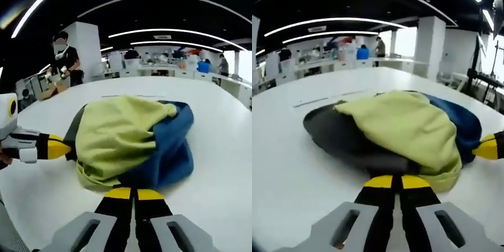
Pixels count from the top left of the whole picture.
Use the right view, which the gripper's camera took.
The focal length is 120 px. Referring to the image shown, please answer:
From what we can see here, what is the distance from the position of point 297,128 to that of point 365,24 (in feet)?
22.54

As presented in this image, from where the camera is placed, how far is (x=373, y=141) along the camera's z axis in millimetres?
135

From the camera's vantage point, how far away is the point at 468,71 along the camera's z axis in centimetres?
56.0

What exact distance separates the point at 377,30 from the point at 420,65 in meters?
4.05

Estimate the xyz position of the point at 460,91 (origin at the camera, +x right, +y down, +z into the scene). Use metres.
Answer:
(1.424, -0.611, 1.661)

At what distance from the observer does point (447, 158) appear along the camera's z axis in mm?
118

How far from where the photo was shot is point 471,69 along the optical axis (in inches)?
21.00

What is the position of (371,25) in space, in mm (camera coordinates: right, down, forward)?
(-616, -5297, 4718)

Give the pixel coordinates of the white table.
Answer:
[261,160]

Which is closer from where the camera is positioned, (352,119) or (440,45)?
(352,119)

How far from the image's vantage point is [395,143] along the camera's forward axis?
0.412 feet

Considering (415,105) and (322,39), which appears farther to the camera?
(322,39)

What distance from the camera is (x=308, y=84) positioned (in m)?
0.55

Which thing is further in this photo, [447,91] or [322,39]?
[322,39]

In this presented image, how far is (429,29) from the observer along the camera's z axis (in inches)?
113.00

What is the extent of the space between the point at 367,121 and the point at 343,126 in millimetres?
36

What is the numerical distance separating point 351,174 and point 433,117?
135 mm

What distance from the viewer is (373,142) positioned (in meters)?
0.14
